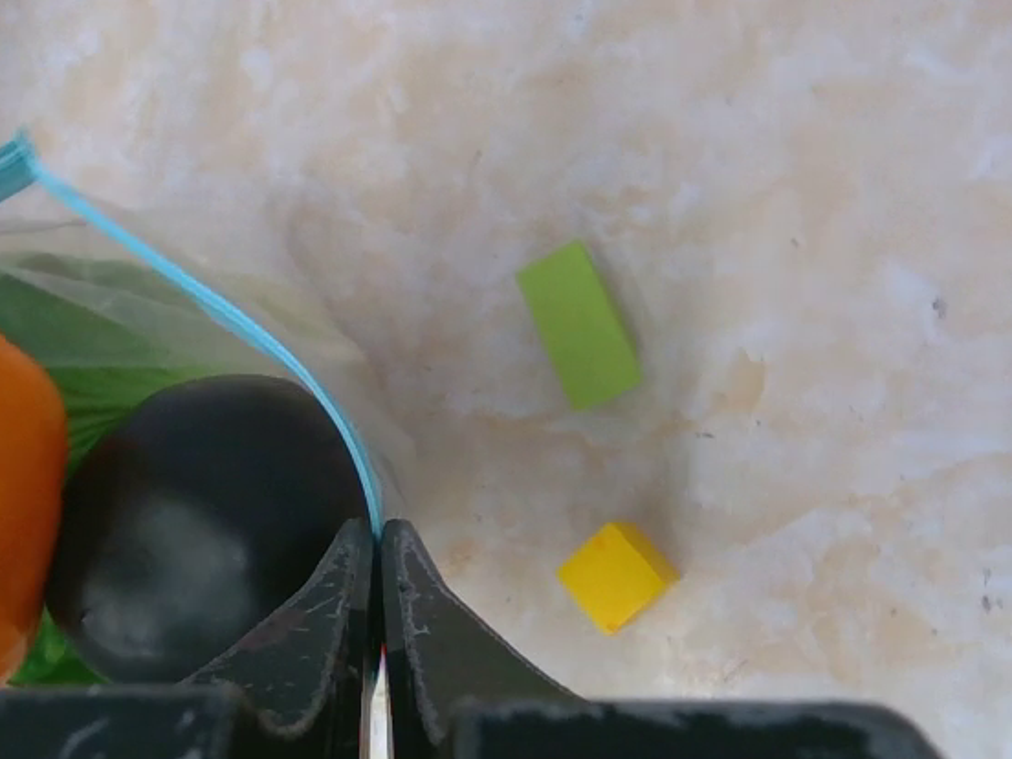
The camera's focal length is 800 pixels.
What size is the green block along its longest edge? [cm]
5.3 centimetres
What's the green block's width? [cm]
2.5 centimetres
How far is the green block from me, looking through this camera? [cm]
26.1 centimetres
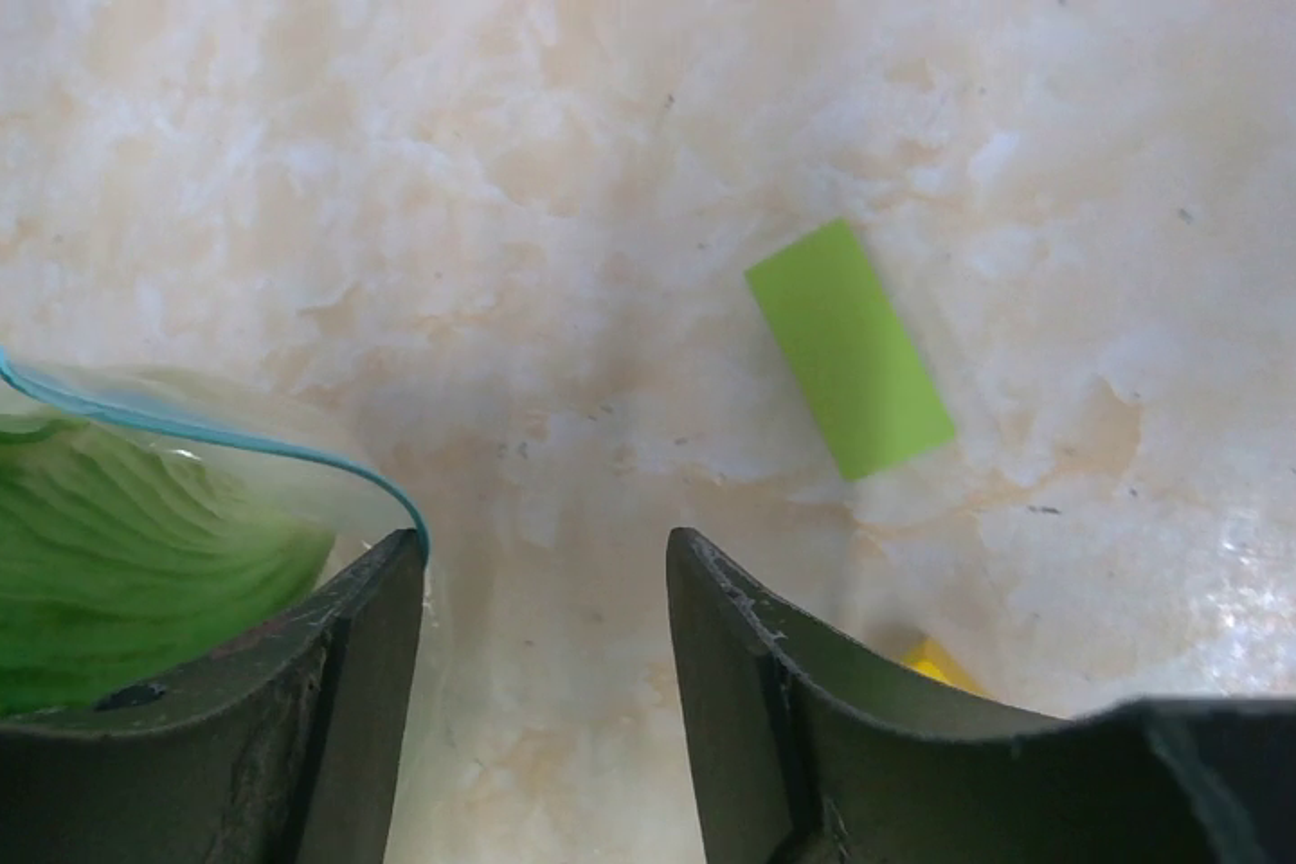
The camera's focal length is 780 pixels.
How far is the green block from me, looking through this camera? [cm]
17.1 centimetres
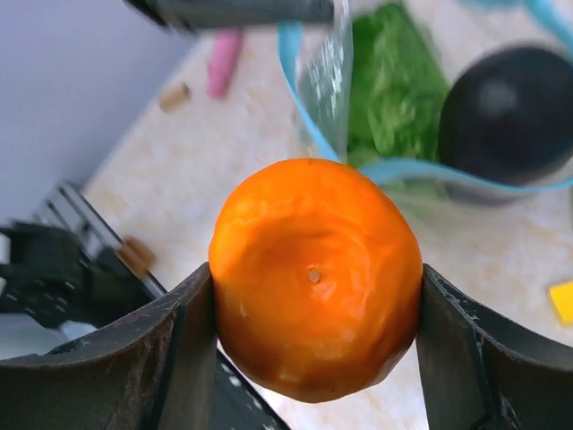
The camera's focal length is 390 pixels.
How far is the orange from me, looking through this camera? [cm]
11.2 centimetres
